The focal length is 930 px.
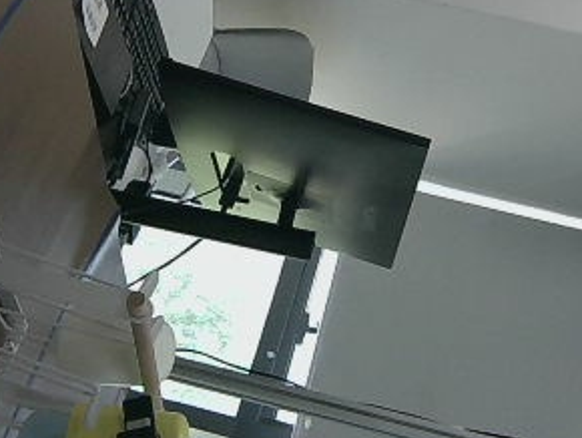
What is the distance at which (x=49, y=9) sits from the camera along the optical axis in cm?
78.8

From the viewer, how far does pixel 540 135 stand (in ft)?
8.745

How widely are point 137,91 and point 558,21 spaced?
4.554 ft

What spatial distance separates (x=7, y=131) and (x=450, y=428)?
832 millimetres

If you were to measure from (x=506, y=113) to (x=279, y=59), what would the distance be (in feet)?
2.294

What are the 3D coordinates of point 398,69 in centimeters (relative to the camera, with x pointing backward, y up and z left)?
(-258.5, 41.7, -29.9)

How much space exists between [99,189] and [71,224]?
0.232ft

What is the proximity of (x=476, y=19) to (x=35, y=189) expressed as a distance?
1.718 m

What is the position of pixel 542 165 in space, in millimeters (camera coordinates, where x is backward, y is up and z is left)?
(-2778, 159, -751)

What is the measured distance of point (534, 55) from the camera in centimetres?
240.4

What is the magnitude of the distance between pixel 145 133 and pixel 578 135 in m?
1.543

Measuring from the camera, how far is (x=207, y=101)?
1070 millimetres

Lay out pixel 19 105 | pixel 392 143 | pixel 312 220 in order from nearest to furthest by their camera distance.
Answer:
1. pixel 19 105
2. pixel 392 143
3. pixel 312 220

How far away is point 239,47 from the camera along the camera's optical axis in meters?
2.339

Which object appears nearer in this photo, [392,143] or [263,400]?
[392,143]

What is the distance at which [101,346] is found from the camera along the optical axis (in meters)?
0.779

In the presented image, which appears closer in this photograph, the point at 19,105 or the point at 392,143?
the point at 19,105

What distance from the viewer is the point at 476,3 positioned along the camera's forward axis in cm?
234.1

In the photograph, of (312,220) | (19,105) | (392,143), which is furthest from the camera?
(312,220)

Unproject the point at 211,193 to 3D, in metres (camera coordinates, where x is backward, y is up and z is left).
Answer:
(-1.349, 0.037, 0.115)

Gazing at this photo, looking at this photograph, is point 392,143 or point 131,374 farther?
point 392,143

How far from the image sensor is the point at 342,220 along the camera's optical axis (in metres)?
1.280

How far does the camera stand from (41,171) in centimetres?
86.2
